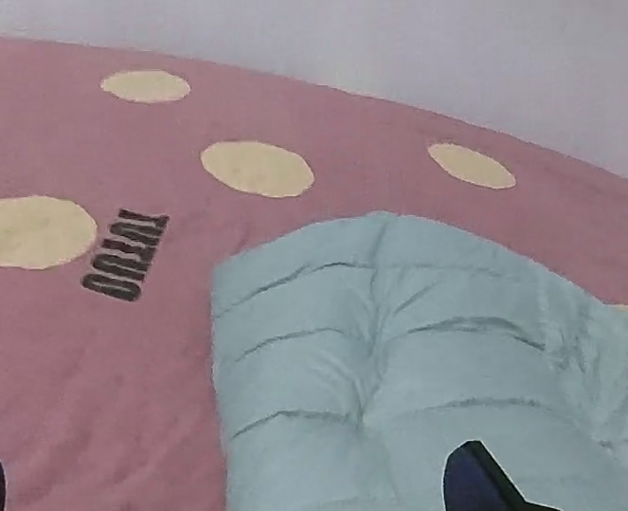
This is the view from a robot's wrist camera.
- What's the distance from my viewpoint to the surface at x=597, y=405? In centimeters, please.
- It's 29.1 centimeters away.
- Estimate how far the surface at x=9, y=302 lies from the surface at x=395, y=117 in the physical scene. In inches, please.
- ~21.1 inches
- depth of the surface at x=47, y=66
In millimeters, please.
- Its depth is about 689 millimeters.
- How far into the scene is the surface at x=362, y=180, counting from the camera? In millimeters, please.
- It's 564 millimeters away.
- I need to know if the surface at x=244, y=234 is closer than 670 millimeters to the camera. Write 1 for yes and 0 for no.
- 1
